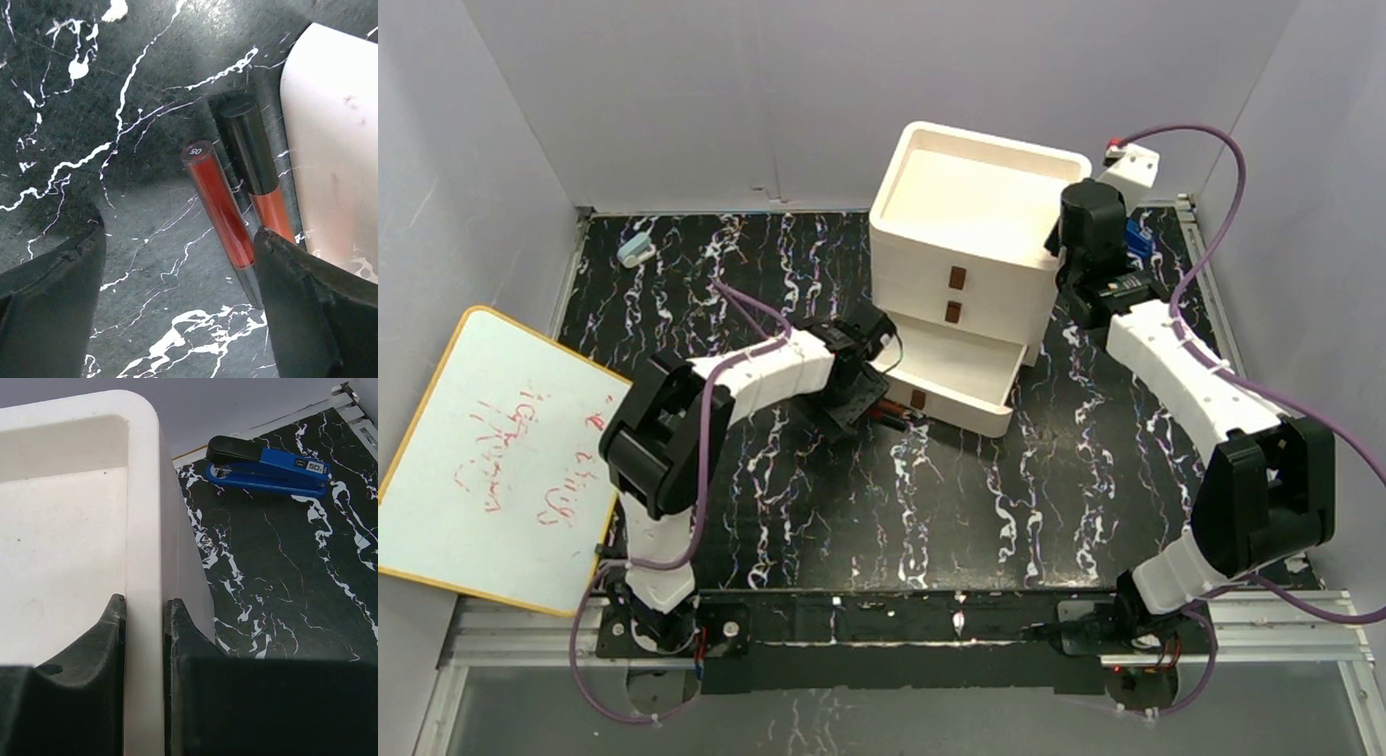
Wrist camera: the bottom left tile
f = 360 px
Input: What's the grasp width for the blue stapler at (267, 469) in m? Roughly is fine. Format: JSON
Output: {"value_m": 0.05}
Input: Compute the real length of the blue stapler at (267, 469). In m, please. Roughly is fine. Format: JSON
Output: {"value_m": 0.15}
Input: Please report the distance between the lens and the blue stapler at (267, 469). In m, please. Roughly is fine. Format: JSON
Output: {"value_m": 0.43}
